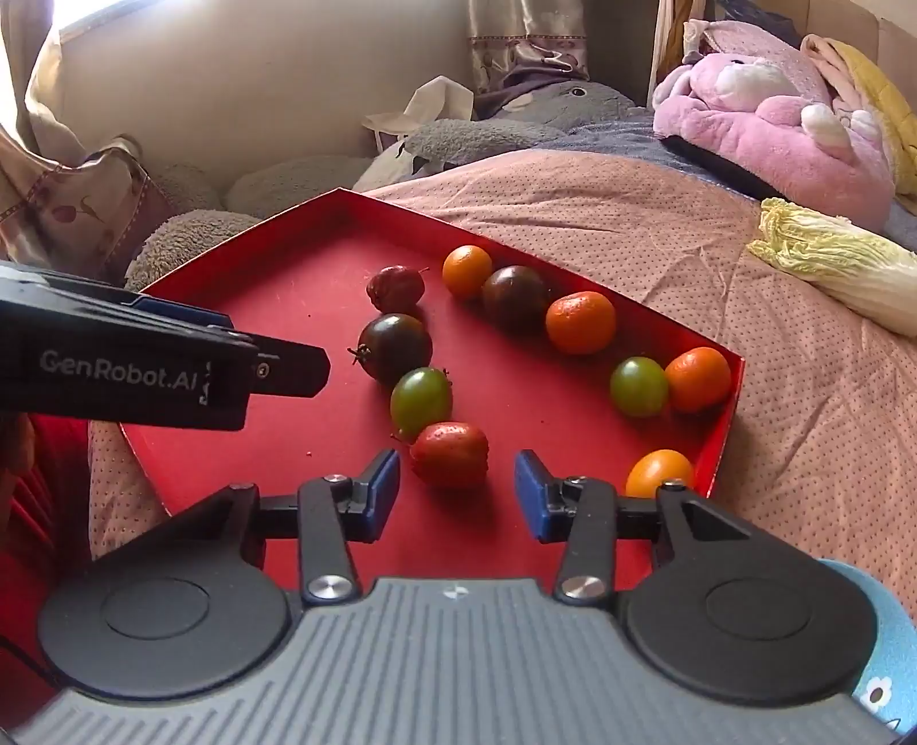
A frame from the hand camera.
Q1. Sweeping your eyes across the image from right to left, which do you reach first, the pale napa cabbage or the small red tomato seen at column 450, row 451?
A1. The pale napa cabbage

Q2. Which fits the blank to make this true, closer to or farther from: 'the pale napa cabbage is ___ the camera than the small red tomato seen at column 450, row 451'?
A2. Farther from

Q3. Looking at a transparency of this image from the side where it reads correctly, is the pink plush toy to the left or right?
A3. Right

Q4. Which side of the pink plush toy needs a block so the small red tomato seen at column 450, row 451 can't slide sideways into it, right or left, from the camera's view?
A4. Left

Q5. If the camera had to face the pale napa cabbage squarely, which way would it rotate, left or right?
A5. Right

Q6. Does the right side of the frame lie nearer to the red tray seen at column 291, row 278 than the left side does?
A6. No

